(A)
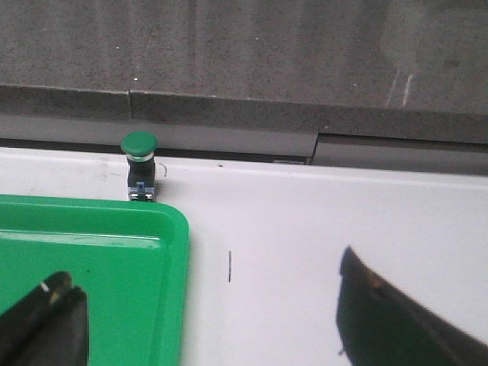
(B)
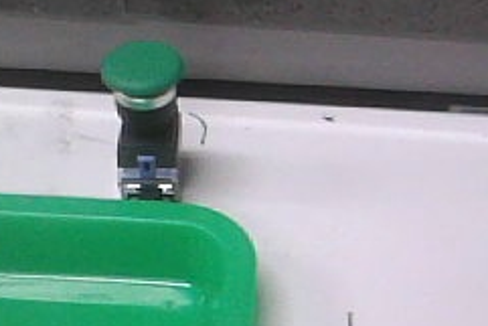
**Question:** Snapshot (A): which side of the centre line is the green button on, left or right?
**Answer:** left

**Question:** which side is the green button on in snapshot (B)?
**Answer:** left

